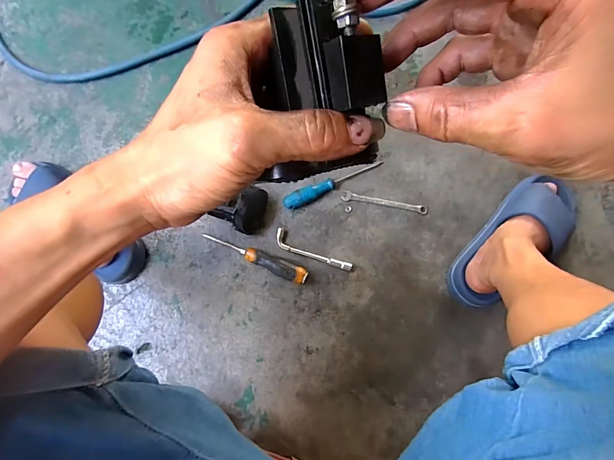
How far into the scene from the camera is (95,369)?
242 mm

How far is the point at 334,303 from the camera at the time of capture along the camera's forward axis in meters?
0.619

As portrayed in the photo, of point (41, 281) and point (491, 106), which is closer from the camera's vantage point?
point (491, 106)

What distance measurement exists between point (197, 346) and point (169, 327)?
58 mm

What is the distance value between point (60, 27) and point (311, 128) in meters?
0.823

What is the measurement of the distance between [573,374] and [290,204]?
0.454m

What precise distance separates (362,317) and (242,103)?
0.514m

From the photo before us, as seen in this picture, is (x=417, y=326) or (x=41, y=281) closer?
(x=41, y=281)

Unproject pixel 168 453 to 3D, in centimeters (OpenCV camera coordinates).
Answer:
(-10.2, 16.5, 26.2)

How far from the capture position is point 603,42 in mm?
119

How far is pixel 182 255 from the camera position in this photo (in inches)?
24.75

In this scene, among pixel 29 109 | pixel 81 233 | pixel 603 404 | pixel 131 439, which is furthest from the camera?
pixel 29 109

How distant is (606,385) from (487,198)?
19.02 inches

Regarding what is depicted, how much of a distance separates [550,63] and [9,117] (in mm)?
883

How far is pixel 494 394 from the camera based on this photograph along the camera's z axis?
279 millimetres

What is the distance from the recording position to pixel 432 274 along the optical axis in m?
0.635

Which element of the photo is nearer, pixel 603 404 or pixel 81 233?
pixel 81 233

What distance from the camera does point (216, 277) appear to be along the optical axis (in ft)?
2.046

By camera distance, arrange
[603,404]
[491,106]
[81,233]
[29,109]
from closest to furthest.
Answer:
[491,106]
[81,233]
[603,404]
[29,109]

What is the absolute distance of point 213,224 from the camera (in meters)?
0.643

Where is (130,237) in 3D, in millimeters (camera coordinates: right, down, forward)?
(-91, 4, 183)

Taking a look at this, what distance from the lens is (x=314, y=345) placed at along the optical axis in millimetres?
604

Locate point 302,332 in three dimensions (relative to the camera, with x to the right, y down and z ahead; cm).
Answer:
(-0.8, 17.4, 60.8)
